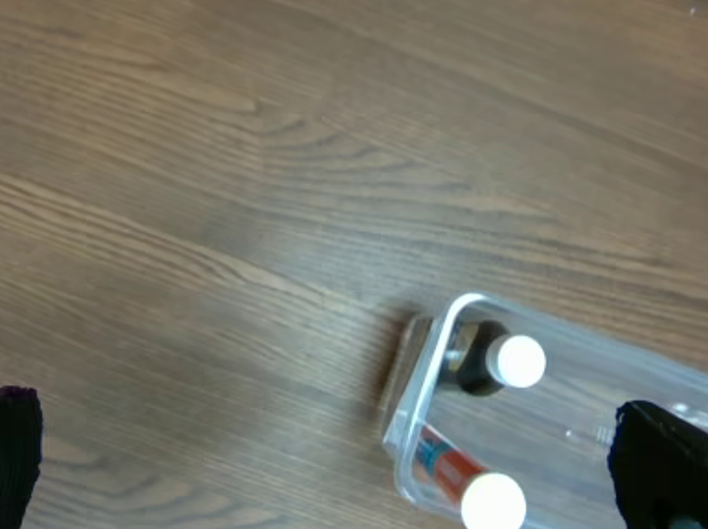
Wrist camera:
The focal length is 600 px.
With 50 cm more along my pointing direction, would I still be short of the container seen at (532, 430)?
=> No
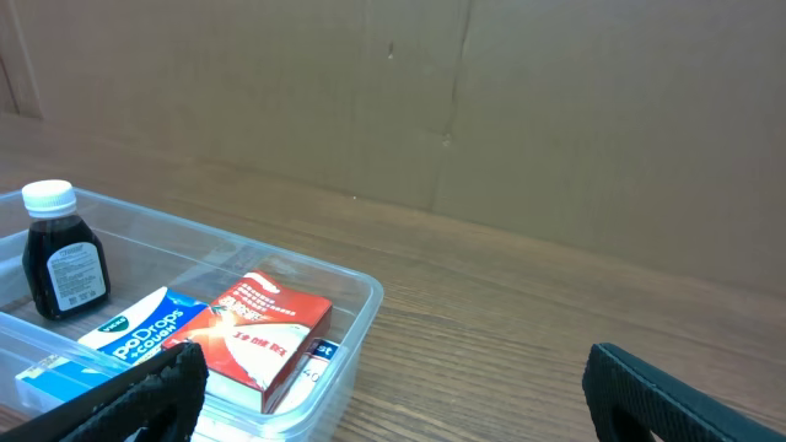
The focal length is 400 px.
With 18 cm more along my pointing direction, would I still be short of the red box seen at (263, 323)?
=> No
